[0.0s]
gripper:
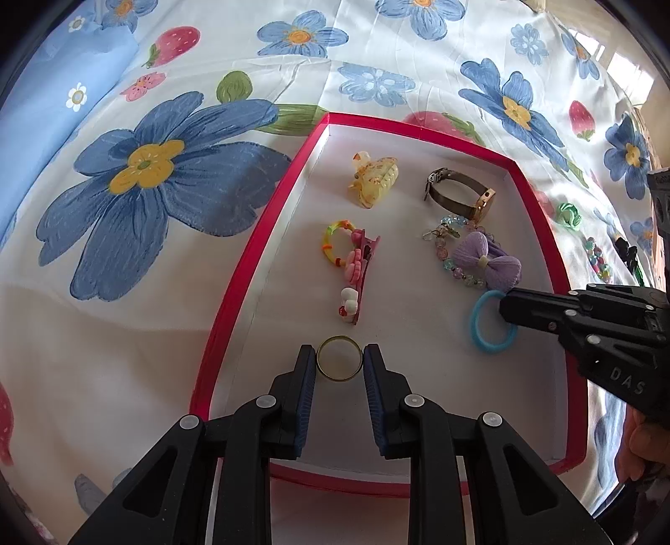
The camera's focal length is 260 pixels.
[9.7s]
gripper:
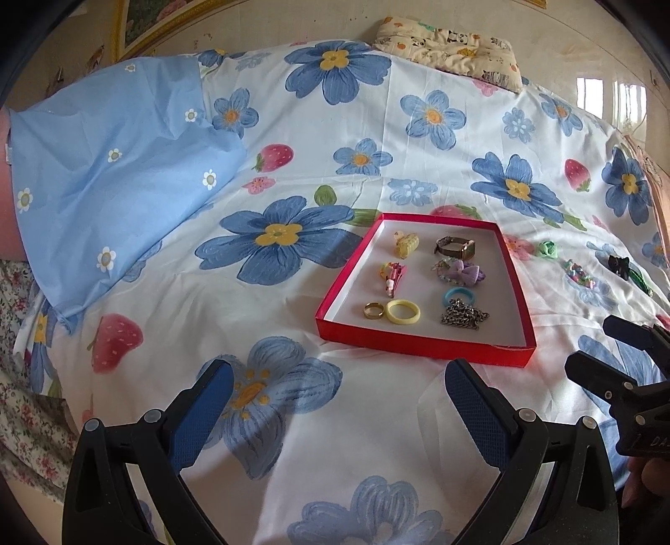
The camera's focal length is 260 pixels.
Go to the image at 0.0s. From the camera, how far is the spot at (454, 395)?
136 millimetres
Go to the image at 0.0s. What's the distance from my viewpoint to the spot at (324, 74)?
293 millimetres
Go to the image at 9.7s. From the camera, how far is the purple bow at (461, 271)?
366 millimetres
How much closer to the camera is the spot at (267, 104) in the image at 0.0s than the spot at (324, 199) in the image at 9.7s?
347 millimetres
